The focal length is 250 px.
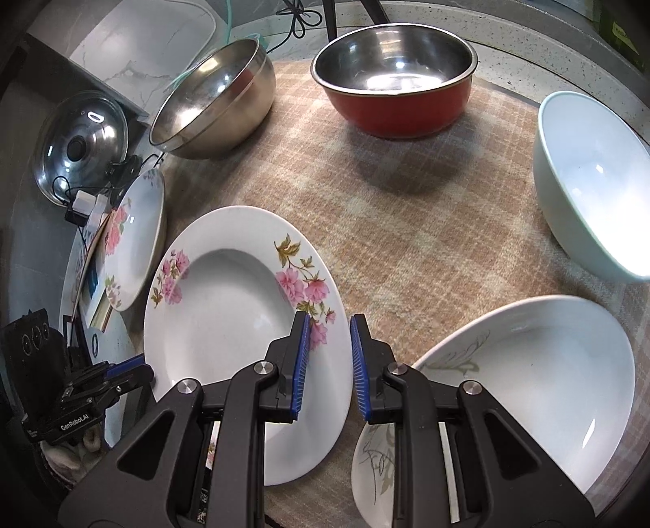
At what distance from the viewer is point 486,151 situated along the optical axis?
0.134 meters

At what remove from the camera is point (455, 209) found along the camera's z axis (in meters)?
0.134

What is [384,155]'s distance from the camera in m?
0.161

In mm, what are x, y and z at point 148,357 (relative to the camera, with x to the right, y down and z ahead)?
(-163, 92, 173)

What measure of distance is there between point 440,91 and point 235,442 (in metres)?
0.162

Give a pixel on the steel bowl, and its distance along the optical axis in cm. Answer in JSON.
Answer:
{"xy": [215, 102], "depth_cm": 14.6}

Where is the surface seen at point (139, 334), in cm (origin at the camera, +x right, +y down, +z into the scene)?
(-23.1, 9.5, 23.4)

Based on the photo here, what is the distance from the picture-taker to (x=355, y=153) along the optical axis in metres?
0.170

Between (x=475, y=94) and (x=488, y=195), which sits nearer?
(x=488, y=195)

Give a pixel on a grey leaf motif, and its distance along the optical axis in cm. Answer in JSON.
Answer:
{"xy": [466, 367], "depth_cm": 10.8}

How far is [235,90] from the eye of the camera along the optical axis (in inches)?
5.90

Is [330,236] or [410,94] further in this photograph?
[330,236]

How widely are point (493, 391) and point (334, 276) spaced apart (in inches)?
4.78

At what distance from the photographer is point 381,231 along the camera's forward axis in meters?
0.149

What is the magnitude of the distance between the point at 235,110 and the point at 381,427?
0.233 metres

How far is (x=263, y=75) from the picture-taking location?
0.545ft

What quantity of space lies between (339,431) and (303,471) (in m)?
0.039

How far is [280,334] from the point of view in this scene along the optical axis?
5.76 inches
